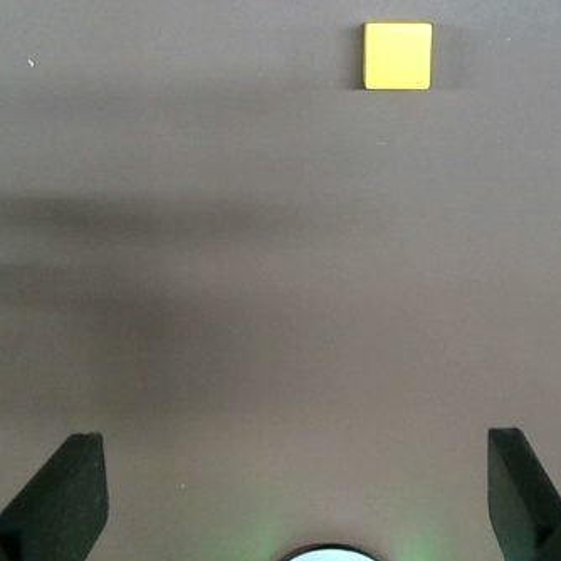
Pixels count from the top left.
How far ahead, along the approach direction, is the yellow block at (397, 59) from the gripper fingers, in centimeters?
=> Roughly 37.0 cm.
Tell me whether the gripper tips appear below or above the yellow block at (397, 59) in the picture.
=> Below.
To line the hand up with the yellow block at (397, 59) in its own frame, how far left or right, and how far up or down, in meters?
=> Right: 0.060 m, up: 0.133 m.
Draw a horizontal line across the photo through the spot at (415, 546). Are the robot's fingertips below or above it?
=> Above.
